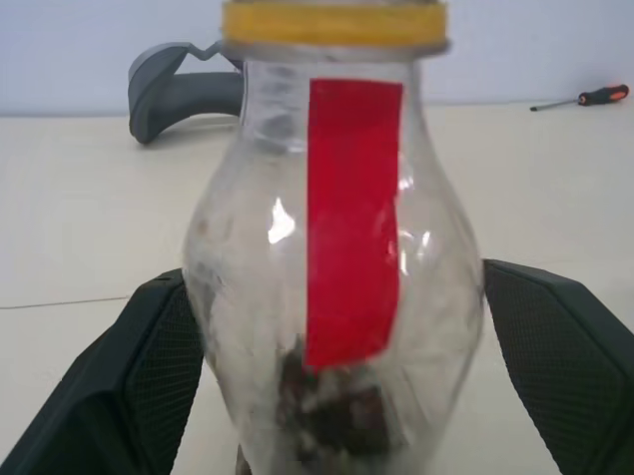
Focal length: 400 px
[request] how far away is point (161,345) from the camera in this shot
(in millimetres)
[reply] Approximately 68 millimetres.
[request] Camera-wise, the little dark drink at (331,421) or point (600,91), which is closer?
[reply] The little dark drink at (331,421) sits closer.
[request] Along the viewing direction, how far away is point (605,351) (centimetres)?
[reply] Somewhere near 6.0 centimetres.
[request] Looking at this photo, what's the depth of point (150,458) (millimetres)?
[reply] It's 62 millimetres away.
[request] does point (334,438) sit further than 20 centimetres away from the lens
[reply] Nope.
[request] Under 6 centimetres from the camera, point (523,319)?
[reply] Nope.
